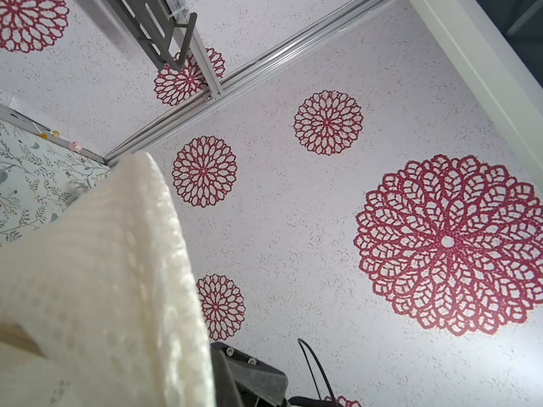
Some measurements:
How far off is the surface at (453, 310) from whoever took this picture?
About 71 centimeters.
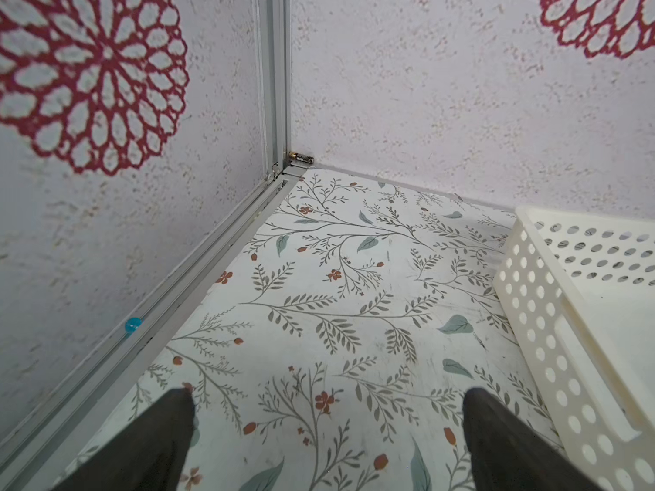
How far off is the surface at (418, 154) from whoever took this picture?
About 45 centimeters.
